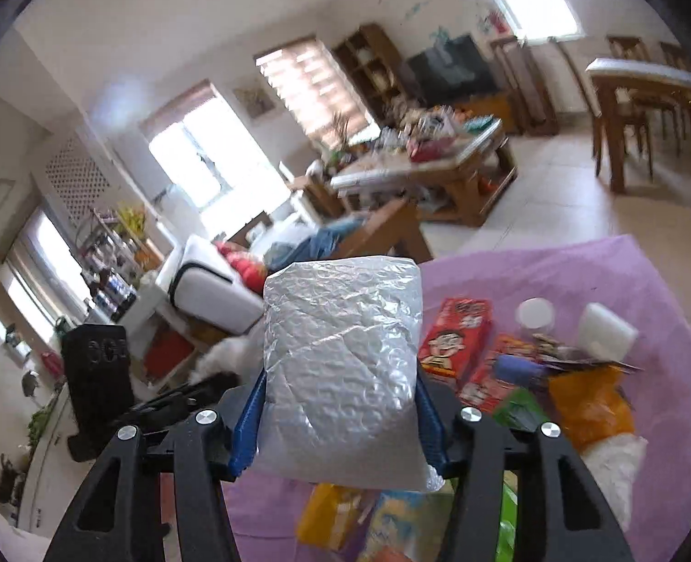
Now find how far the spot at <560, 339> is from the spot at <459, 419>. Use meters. 0.192 meters
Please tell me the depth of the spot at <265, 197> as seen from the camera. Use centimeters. 338.7 centimeters
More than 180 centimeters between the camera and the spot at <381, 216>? No
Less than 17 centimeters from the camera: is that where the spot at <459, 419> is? Yes
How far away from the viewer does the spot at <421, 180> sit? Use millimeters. 1709 millimeters
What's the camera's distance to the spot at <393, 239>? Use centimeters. 104.0 centimeters
